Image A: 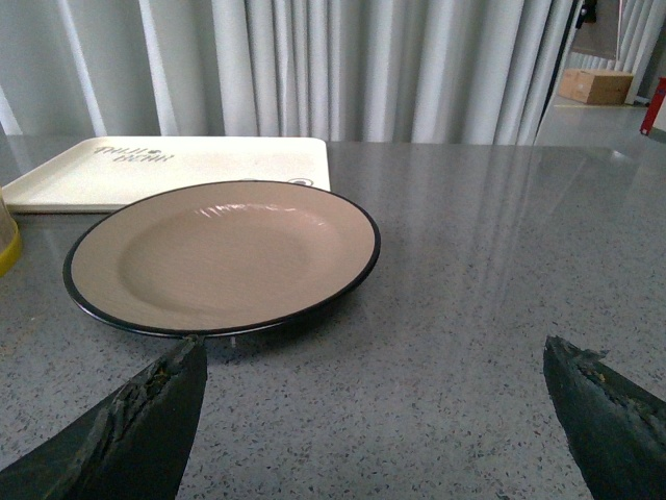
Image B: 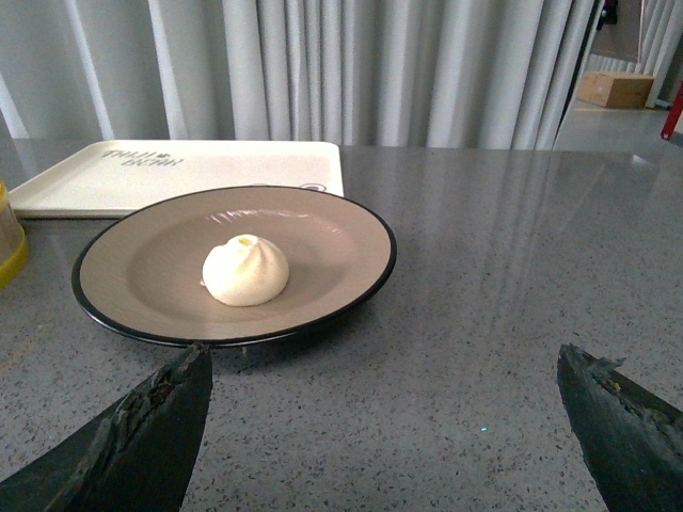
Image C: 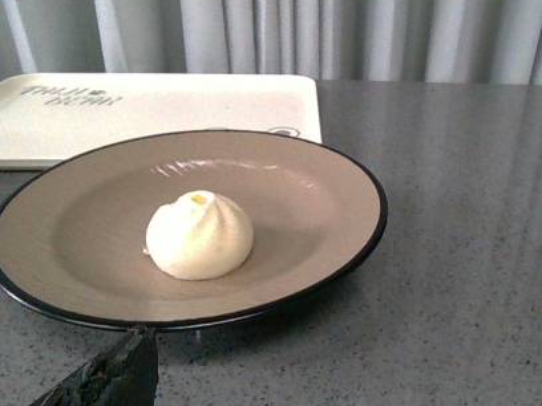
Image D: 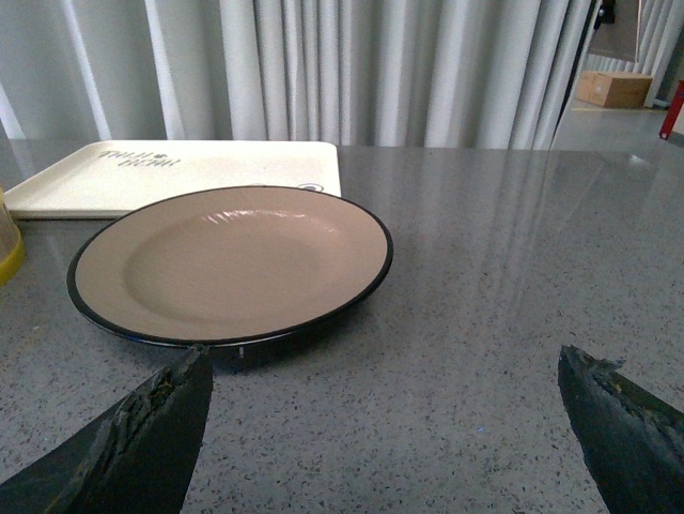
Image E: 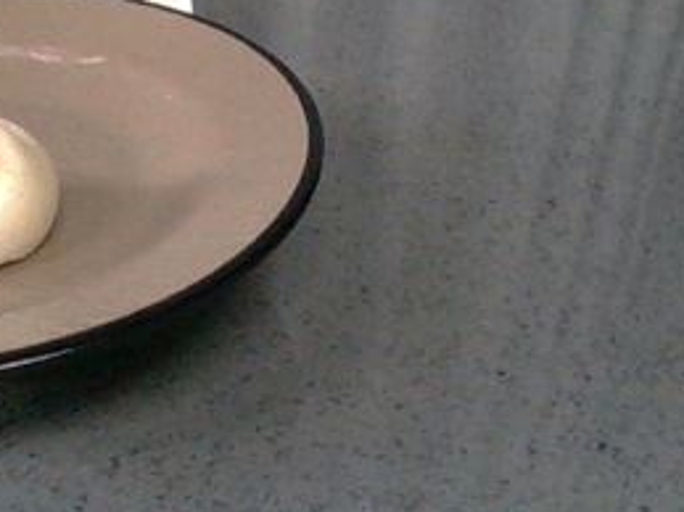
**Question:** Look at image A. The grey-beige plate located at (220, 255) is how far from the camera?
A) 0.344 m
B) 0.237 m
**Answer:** A)

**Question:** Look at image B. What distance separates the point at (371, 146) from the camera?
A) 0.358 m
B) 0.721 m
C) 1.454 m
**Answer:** B)

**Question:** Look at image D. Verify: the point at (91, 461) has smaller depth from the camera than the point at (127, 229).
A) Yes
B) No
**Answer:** A)

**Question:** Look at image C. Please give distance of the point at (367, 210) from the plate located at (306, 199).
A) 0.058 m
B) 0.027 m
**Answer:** A)

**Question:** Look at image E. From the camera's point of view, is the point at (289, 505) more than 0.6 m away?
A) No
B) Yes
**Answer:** A)

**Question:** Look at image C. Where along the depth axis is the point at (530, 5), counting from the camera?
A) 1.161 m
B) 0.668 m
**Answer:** B)

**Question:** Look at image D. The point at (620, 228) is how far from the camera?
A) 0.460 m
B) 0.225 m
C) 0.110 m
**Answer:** A)

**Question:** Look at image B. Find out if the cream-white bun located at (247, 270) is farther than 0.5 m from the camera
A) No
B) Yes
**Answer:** A)

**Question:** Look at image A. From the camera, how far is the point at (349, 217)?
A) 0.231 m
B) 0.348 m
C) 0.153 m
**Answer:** B)

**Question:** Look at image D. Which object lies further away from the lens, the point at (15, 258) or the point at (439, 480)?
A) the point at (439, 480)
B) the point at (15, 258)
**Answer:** B)

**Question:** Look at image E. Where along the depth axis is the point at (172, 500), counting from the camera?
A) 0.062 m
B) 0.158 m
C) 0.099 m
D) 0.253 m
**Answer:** D)

